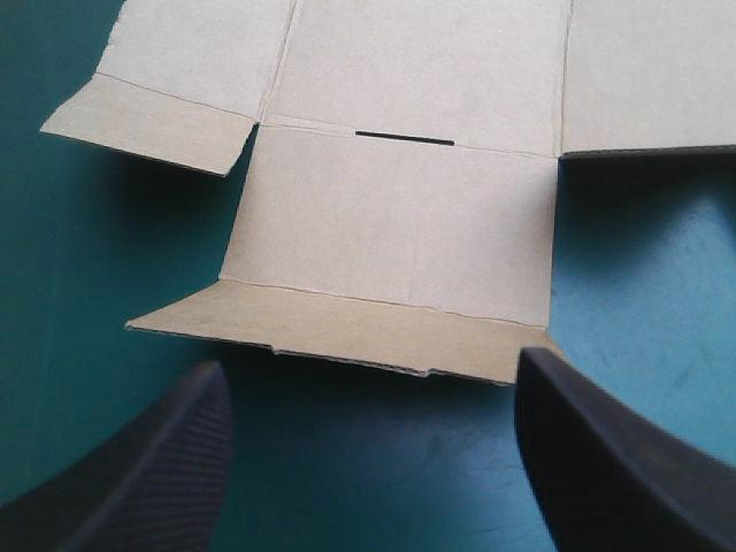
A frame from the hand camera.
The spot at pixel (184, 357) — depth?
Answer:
306 mm.
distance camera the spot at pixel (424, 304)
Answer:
308 mm.
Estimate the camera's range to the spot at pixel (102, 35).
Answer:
391 mm.
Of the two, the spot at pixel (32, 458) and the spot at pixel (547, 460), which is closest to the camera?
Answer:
The spot at pixel (547, 460).
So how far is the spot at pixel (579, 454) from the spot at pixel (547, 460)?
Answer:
14 mm.
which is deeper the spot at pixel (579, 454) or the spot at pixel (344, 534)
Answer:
The spot at pixel (344, 534).
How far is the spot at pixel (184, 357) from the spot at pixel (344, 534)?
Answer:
121 mm.
